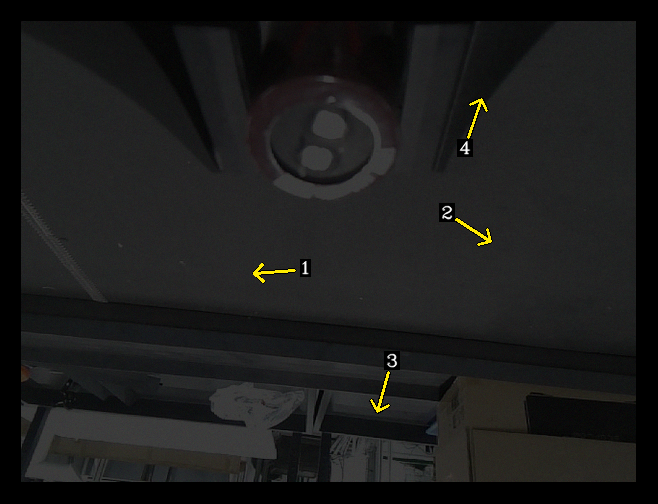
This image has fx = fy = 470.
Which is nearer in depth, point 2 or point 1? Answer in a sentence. Of point 2 and point 1, the one in front from the camera's view is point 2.
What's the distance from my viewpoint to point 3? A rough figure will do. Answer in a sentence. Point 3 is at a depth of 1681 mm.
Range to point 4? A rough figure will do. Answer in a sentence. The distance between the camera and point 4 comes out to 86 mm.
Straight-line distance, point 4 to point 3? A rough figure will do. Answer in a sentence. Point 4 and point 3 are 1690 mm apart.
